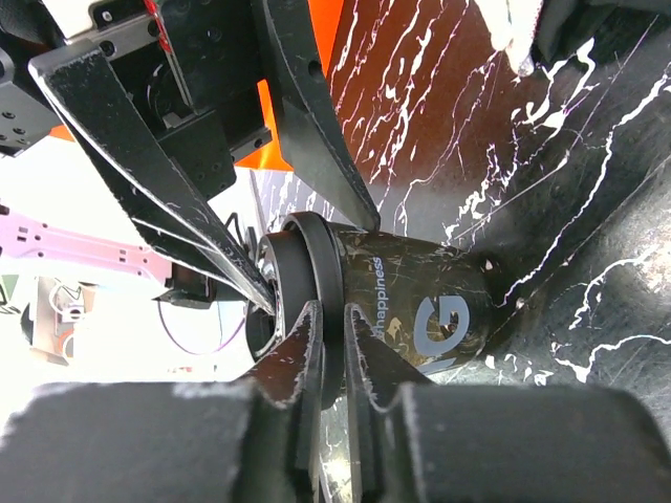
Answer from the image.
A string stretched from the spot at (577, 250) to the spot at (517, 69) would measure 0.09 m.
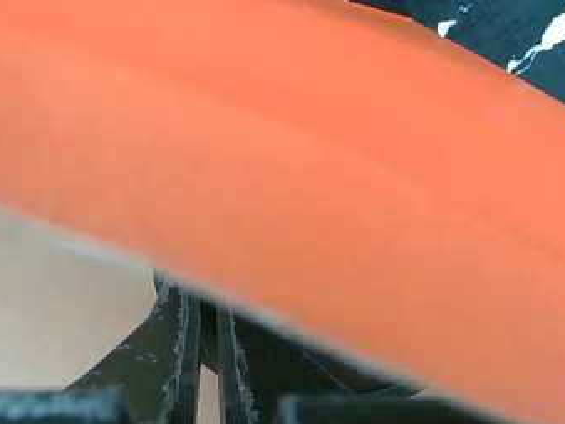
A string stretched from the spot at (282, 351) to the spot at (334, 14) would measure 0.20 m.
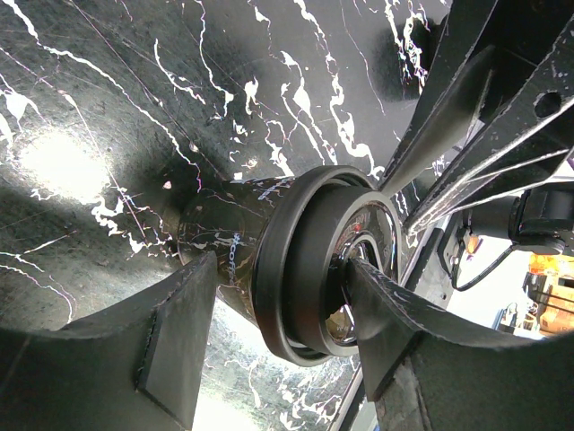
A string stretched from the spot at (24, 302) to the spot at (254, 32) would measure 0.19 m.
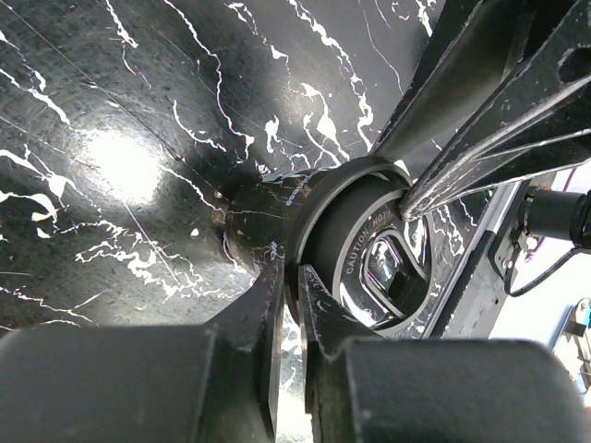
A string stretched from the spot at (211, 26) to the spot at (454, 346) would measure 0.22 m.
